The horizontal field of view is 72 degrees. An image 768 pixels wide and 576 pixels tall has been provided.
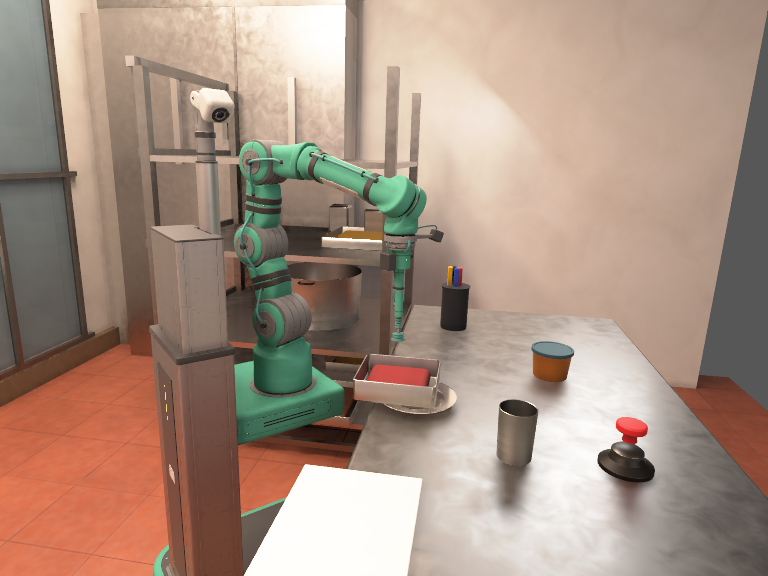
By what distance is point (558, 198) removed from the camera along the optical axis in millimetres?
3215

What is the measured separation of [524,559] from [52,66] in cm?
359.3

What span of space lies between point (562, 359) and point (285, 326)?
686 millimetres

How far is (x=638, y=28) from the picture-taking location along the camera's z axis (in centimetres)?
293.1

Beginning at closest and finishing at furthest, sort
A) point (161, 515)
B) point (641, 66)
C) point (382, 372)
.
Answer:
point (382, 372) → point (161, 515) → point (641, 66)

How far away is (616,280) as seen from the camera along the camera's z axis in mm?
3274

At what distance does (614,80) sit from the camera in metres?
3.01

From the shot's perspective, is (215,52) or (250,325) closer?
(250,325)

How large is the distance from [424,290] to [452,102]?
1192 mm

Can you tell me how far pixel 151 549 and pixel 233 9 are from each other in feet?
8.99

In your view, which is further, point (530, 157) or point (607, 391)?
point (530, 157)

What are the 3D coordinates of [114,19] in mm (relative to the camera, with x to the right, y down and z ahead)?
(-1592, -1586, 3098)

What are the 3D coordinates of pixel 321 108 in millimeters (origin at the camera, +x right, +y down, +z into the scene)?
(-360, -1035, 3025)

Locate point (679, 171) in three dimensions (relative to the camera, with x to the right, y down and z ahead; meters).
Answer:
(1.729, -0.682, 3.069)

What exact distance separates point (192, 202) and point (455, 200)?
165.5cm

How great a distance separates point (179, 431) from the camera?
3.764 feet

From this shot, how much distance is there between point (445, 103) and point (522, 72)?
0.47 m

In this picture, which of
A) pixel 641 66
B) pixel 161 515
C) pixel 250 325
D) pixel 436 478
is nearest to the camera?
pixel 436 478

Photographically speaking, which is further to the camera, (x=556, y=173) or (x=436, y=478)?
(x=556, y=173)

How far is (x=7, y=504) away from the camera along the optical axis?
2087 millimetres

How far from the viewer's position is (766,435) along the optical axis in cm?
279.5

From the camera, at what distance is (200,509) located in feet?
3.90

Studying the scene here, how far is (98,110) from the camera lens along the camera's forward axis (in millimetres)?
3428
